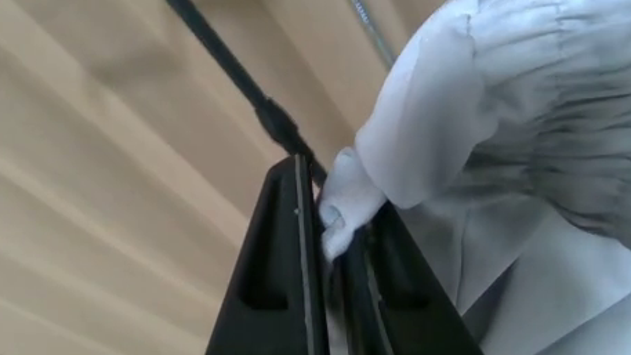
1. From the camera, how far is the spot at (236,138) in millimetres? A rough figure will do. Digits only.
814
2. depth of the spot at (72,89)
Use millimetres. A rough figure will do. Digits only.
696
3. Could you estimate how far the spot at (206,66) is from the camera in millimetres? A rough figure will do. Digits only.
712
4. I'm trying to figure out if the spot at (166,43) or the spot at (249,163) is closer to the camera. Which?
spot at (166,43)
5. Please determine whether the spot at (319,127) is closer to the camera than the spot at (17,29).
No.
